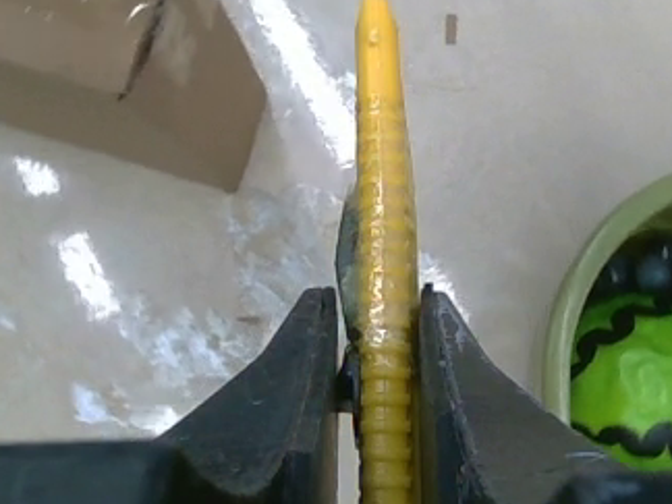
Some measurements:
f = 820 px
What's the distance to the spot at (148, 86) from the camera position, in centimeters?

28.4 cm from the camera.

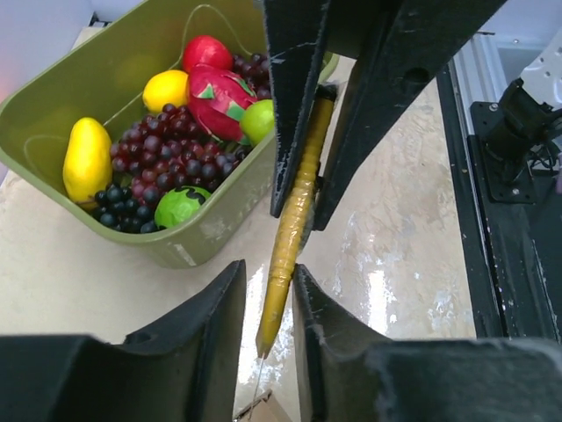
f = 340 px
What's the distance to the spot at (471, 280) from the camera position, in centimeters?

47.4 cm from the camera.

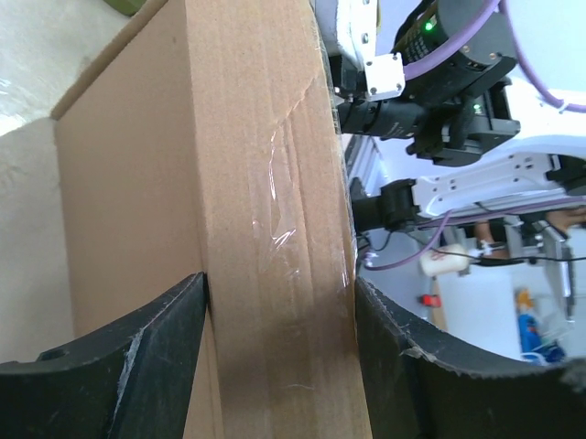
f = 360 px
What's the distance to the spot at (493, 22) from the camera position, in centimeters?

22.0 cm from the camera.

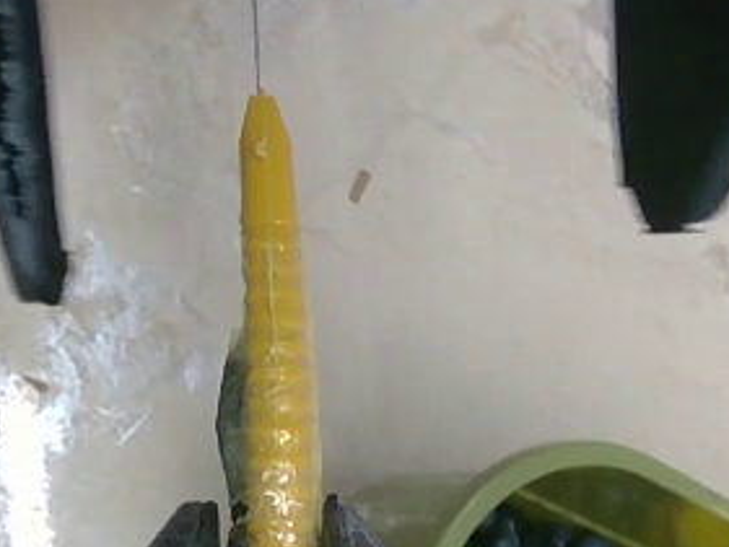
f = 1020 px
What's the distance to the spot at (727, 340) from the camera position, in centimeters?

63.9 cm from the camera.

